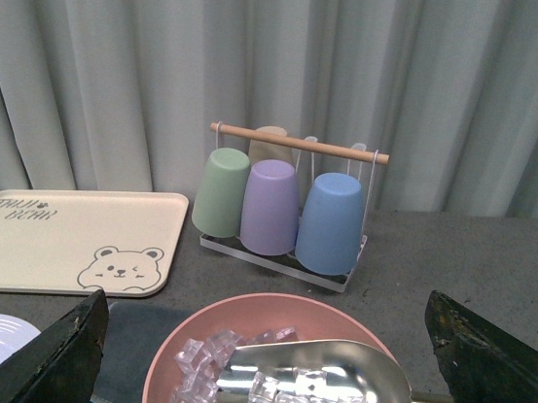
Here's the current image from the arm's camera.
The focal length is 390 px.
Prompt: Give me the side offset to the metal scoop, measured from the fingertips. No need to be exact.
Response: right: 9 cm

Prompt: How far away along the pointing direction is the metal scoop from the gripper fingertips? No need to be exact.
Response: 12 cm

